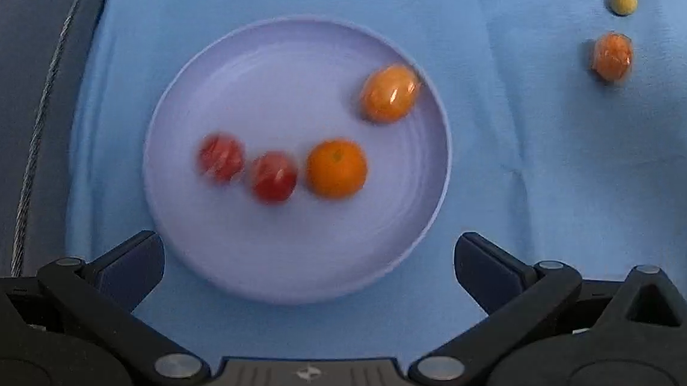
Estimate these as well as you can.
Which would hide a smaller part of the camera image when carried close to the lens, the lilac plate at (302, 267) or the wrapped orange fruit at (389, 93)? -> The wrapped orange fruit
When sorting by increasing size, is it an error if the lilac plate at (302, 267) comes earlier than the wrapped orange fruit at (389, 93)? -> Yes
